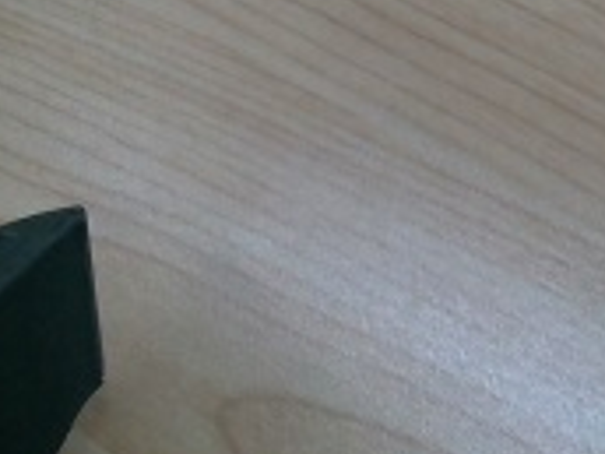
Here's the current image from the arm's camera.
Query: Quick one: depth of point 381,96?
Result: Approximately 0.122 m.
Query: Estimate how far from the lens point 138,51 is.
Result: About 0.131 m from the camera.
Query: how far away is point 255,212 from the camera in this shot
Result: 0.115 m.
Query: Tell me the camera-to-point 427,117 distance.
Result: 0.119 m or so.
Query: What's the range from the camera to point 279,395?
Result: I'd say 0.102 m.
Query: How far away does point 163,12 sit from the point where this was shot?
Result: It's about 0.134 m away.
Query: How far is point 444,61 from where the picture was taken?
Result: Point 444,61 sits about 0.124 m away.
